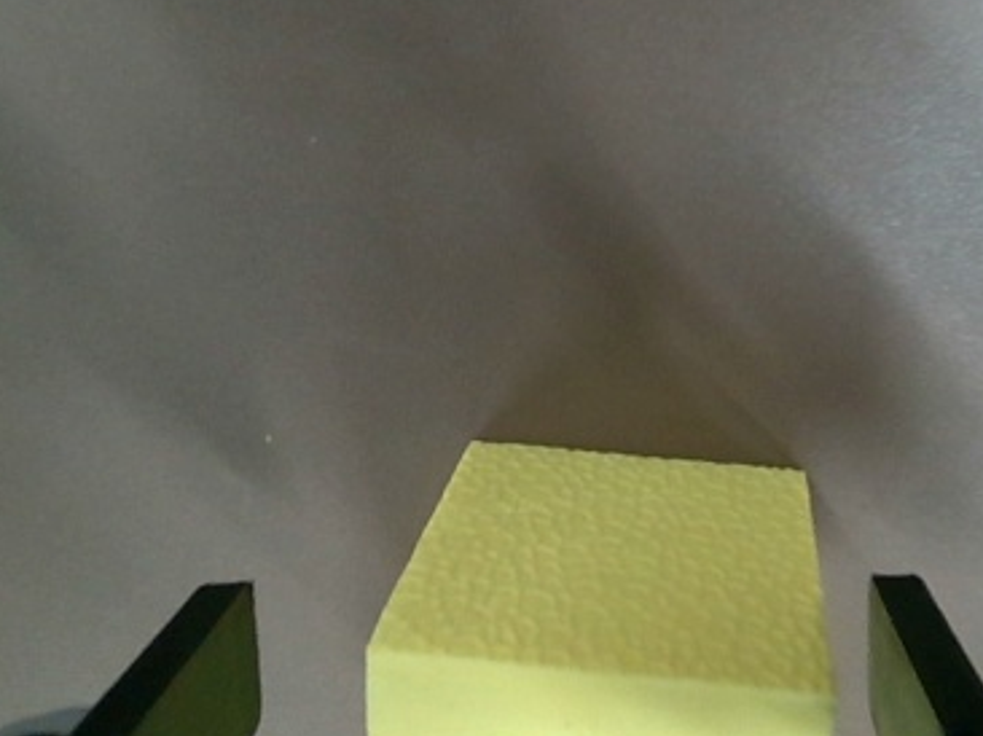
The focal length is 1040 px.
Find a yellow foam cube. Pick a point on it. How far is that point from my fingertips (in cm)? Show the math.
Where the fingertips would meet: pixel (564, 597), depth ≈ 16.4 cm
Yellow foam cube: pixel (605, 678), depth ≈ 12.6 cm
Ahead = object depth - fingertip depth = 12.6 - 16.4 = -3.8 cm
Right of the fingertips ≈ 0.7 cm
Down from the fingertips ≈ -0.4 cm
Straight-line distance = √(ahead² + right² + down²) = √((-3.8)² + 0.7² + (-0.4)²) = 3.9 cm
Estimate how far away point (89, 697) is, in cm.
20.3
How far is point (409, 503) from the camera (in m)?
0.19
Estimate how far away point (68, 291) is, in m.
0.18
